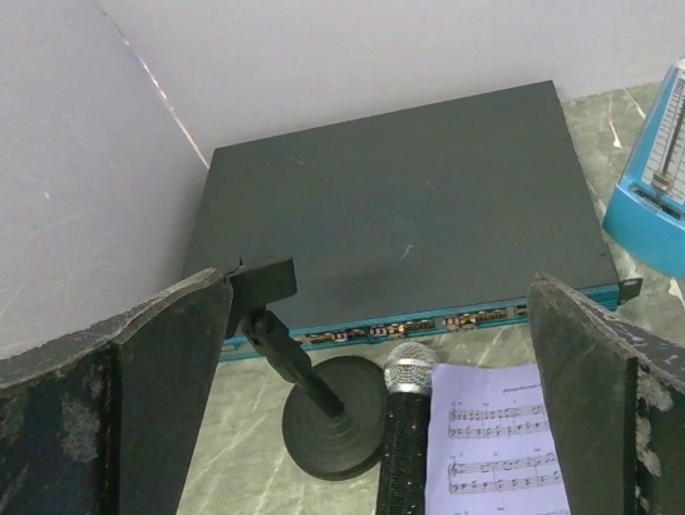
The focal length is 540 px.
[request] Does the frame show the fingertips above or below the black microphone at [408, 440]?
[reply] The fingertips appear above the black microphone at [408, 440] in the frame.
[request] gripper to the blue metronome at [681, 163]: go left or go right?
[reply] Compared with the jaws, the blue metronome at [681, 163] is off to the right.
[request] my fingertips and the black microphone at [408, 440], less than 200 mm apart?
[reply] no
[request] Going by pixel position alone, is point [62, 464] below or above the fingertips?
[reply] In the picture, point [62, 464] is below the fingertips.
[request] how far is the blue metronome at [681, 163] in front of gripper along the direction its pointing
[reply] Only counting the approach direction, the blue metronome at [681, 163] is forward of the fingertip plane by 234 mm.
